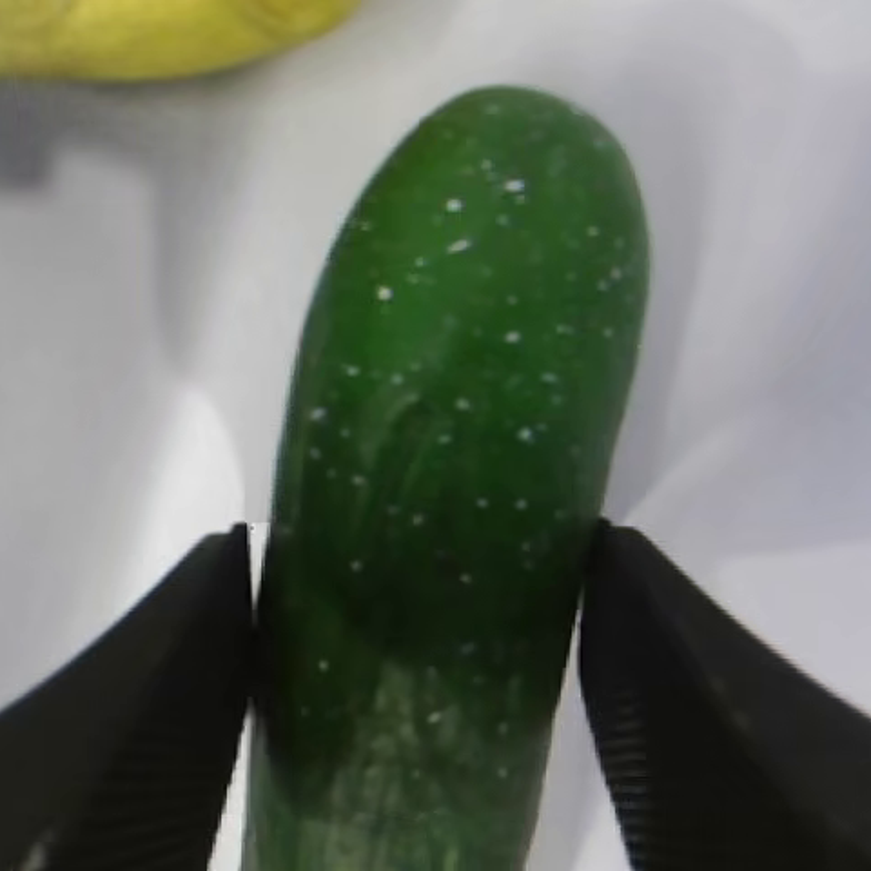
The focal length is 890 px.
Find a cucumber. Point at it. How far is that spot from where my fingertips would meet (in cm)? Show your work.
Where the fingertips would meet: at (414, 588), depth ≈ 12.1 cm
Cucumber: at (474, 334), depth ≈ 9.8 cm
Ahead = object depth − fingertip depth = 9.8 − 12.1 = -2.3 cm
Right of the fingertips ≈ 0.7 cm
Down from the fingertips ≈ -3.3 cm
Straight-line distance = √(ahead² + right² + down²) = √((-2.3)² + 0.7² + (-3.3)²) = 4.1 cm
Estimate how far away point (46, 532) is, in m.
0.151
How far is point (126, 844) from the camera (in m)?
0.073
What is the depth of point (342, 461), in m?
0.102
